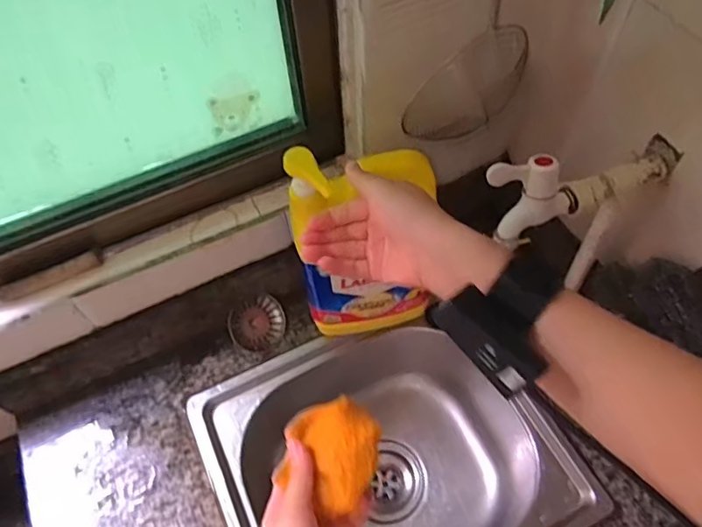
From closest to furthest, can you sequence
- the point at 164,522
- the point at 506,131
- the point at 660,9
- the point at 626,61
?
the point at 660,9
the point at 626,61
the point at 164,522
the point at 506,131

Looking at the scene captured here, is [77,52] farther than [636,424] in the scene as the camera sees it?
Yes

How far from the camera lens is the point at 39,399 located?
64.8 cm

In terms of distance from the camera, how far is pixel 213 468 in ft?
2.028

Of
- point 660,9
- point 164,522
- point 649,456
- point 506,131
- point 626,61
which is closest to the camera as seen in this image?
point 649,456

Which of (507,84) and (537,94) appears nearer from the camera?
(507,84)

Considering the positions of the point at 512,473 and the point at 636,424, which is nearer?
the point at 636,424

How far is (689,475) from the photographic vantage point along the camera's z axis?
31.2 cm

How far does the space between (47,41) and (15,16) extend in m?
0.029

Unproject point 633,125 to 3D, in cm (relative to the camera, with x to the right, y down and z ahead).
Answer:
(28.0, -13.7, 53.2)

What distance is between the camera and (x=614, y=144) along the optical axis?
56.3 centimetres

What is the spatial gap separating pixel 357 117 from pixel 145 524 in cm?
50.8

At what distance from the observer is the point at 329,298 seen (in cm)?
61.5

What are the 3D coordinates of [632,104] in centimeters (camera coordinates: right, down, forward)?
(27.4, -15.5, 52.2)

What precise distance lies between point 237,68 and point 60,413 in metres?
0.471

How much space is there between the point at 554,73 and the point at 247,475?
22.75 inches

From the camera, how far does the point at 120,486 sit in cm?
61.7

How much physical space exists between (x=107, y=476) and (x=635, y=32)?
718 mm

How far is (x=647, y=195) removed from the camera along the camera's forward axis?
54.8 centimetres

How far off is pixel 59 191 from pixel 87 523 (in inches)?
14.42

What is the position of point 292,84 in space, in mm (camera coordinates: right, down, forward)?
(-66, -202, 604)

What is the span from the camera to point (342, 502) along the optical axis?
41.3 centimetres

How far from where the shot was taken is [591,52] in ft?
1.769
